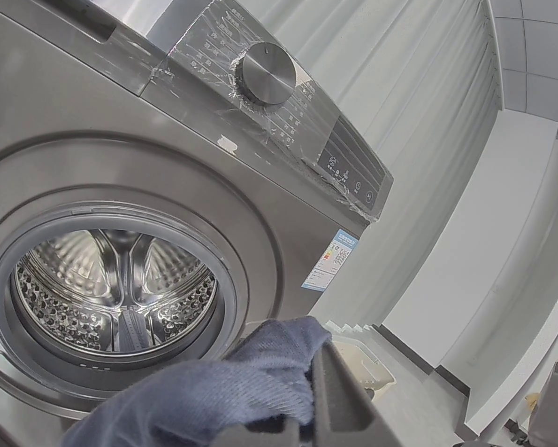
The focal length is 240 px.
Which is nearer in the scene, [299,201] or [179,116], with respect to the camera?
[179,116]

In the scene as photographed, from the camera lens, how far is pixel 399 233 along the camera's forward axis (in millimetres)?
1661

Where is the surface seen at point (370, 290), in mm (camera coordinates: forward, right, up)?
(1822, 722, -541)

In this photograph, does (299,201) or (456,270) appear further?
(456,270)

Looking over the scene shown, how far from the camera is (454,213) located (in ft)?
6.930

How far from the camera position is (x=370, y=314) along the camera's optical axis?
2.062 meters

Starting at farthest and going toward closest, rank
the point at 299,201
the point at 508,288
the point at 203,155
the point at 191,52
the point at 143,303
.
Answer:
the point at 508,288
the point at 143,303
the point at 299,201
the point at 203,155
the point at 191,52

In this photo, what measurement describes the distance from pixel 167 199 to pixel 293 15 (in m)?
0.870

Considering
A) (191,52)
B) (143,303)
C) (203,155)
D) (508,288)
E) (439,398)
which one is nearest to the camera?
(191,52)

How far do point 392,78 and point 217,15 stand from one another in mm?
1159

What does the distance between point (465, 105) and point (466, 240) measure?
1.271m

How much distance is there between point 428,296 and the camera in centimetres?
206.2

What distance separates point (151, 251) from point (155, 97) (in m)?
0.439

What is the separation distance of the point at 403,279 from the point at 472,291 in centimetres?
68.5

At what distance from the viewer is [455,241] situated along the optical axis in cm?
203.1

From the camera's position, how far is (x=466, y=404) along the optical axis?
1466 mm

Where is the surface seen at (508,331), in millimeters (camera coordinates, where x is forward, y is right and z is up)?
(1585, 2107, -1050)

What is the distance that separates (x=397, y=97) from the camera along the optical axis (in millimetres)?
1070

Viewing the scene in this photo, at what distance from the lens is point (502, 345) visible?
158.7 cm

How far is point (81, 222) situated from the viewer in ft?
0.630

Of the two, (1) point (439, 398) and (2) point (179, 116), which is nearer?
(2) point (179, 116)

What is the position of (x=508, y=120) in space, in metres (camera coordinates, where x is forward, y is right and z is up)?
(1.896, 2.586, 1.147)

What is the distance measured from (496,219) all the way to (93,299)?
9.433 feet
